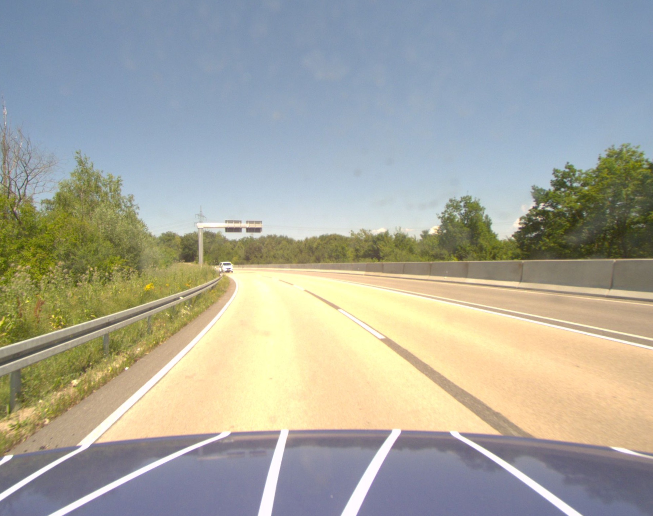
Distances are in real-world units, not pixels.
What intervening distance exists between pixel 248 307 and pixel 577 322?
959 centimetres

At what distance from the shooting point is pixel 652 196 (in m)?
19.3

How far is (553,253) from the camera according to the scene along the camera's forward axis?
24637mm

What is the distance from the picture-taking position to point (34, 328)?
548 centimetres

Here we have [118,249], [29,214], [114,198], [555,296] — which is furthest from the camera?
[114,198]

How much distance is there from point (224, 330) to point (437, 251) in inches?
1165

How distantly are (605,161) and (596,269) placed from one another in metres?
16.2

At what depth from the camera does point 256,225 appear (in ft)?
173

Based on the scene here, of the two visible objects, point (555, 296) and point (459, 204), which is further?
point (459, 204)

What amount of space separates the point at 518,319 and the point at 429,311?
7.31 ft

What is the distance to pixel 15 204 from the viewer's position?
15.4 meters

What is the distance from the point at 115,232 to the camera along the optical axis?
21.1 metres

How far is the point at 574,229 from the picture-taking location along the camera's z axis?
2416 centimetres

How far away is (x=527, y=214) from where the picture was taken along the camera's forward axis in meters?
27.8

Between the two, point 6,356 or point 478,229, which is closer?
point 6,356

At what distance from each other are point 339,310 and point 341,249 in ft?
166

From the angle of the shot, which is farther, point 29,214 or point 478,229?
point 478,229

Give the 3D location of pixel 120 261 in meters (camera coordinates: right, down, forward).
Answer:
(-14.39, 0.21, 21.20)

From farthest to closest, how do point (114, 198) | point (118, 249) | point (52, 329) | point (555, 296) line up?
point (114, 198) → point (118, 249) → point (555, 296) → point (52, 329)

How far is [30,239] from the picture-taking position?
1684 centimetres

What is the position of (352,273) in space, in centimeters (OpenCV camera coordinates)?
(236, 159, 3456)

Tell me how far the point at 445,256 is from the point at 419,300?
22.9 m

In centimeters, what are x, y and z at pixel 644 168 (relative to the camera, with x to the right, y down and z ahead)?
(1857, -527, 2248)
